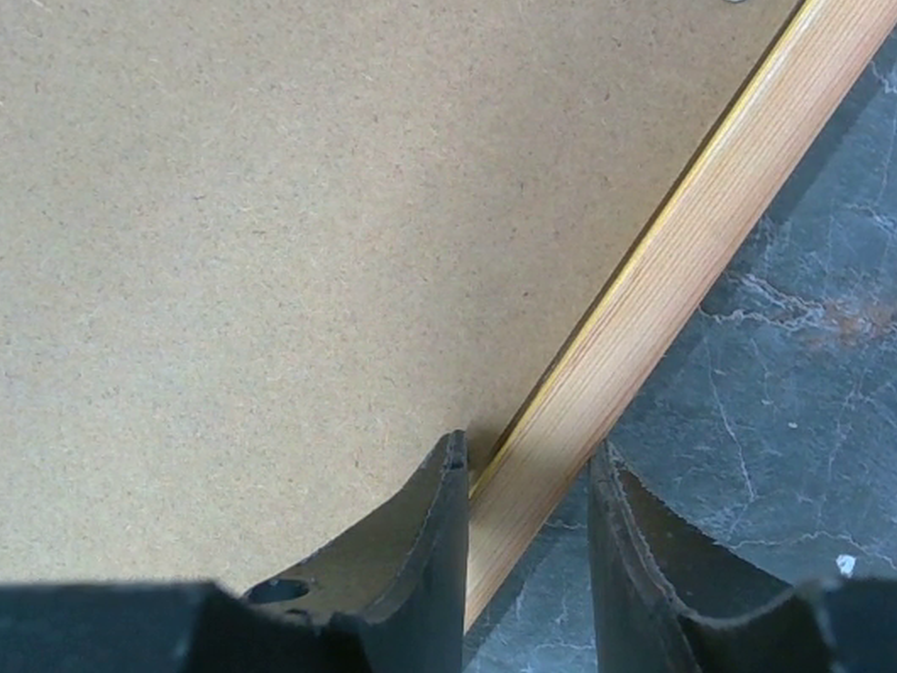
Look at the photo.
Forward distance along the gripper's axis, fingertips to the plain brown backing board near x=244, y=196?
42 mm.
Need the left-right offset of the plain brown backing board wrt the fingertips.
Left by 60 mm.
